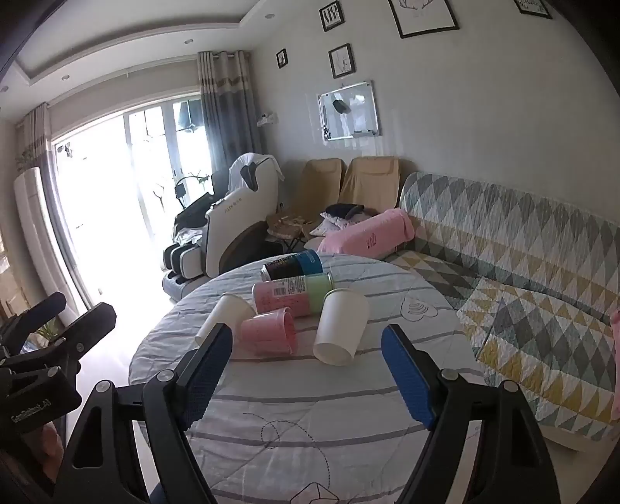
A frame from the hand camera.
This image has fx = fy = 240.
[request] How far does the white paper cup at (343, 322) extend at its longest?
[reply] It comes to about 10.0 cm.
[request] Would you say the white paper cup at (343, 322) is wider than 2.6 cm? Yes or no?
[reply] Yes
[request] depth from camera for the striped cloth at (295, 429)
[reply] Its depth is about 20.7 cm.
[request] what is distance of the pink cup at (267, 333) to the camera
[reply] It's 29.0 cm away.
[request] need distance the striped cloth at (295, 429) to the pink cup at (267, 333)
[reply] Approximately 12.5 cm.
